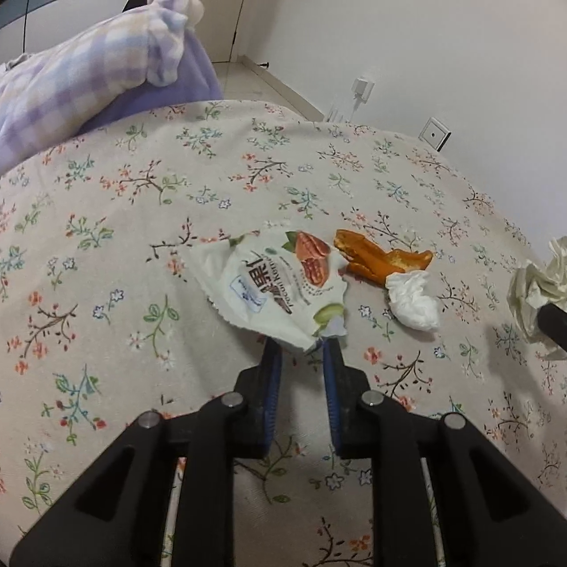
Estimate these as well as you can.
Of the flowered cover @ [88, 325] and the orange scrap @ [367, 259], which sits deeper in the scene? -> The orange scrap.
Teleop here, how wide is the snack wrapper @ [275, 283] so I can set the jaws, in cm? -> 8.1 centimetres.
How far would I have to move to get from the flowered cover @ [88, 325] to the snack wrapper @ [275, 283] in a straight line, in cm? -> 10.9 centimetres.
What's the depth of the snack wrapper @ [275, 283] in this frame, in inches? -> 5.1 inches.
